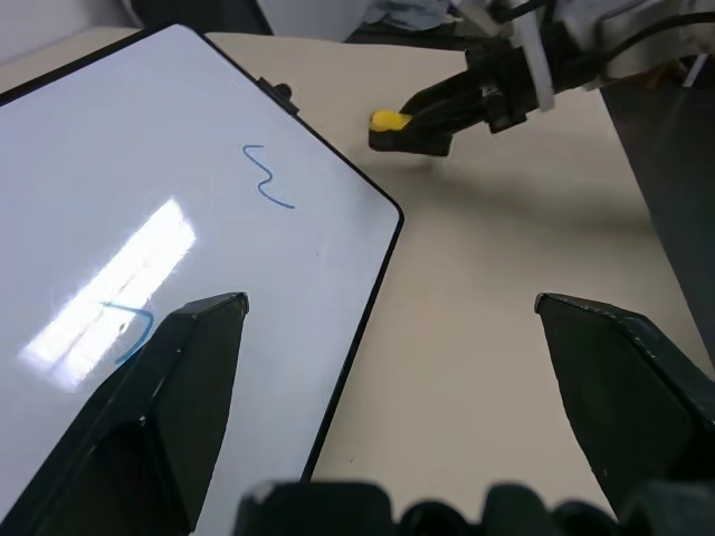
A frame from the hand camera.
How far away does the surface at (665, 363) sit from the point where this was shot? Looks like 0.066 m.
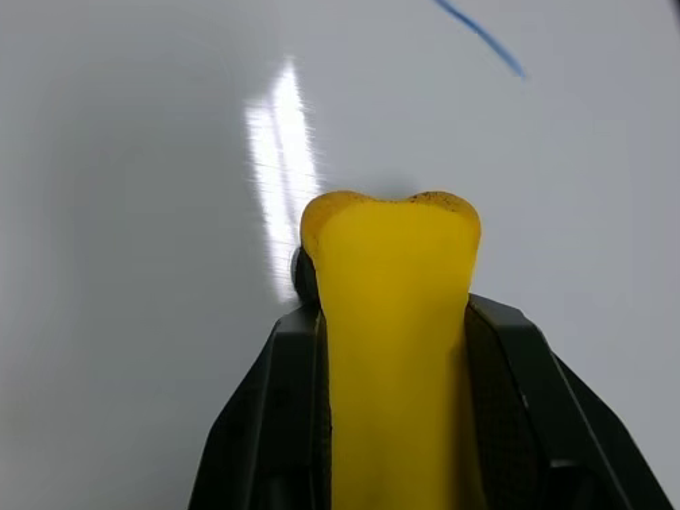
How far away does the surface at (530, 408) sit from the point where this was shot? Looks like 0.066 m.
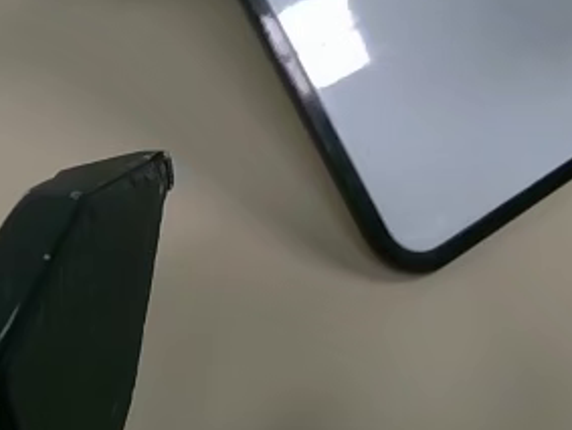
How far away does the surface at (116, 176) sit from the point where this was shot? Looks like 0.091 m.
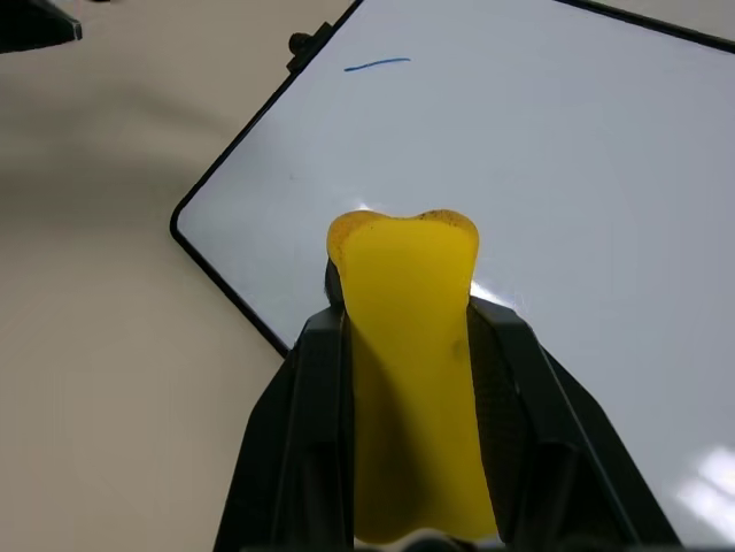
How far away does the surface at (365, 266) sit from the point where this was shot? Looks like 0.095 m.
